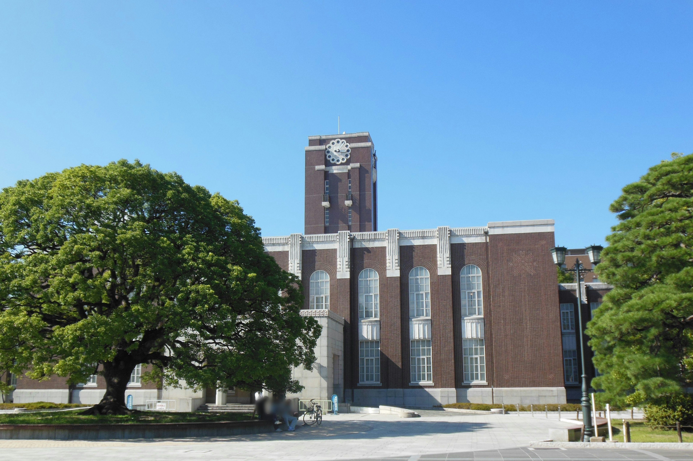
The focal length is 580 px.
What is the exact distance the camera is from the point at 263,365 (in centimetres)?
2075

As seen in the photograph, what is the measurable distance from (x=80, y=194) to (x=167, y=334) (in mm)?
6106

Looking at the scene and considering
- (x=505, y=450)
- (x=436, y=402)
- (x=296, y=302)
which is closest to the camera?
(x=505, y=450)

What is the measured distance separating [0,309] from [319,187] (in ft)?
122

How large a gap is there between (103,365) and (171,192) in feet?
23.8

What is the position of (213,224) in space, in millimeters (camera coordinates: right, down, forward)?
(-5400, -228, 23438)

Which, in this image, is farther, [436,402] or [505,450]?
[436,402]

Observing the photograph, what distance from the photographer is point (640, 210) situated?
23.0 metres

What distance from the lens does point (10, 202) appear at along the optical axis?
21.1 metres

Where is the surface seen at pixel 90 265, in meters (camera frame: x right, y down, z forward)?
(-9.19, 1.27, 20.69)

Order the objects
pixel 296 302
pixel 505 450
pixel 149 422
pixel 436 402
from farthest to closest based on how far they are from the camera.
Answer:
pixel 436 402 → pixel 296 302 → pixel 149 422 → pixel 505 450

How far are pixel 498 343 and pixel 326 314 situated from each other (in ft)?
39.6

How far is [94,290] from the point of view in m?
19.7

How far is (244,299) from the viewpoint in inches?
890

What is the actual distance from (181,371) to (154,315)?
2175 millimetres

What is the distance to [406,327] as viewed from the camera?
40.5 metres

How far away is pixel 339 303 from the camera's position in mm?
41469

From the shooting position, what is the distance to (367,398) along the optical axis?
39625 mm

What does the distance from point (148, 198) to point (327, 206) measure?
1306 inches

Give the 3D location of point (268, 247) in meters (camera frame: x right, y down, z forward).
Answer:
(-5.82, 1.26, 43.16)

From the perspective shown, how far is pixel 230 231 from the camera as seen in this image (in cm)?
2438

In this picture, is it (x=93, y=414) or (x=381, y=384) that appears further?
(x=381, y=384)

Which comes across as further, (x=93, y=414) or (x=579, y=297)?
(x=93, y=414)
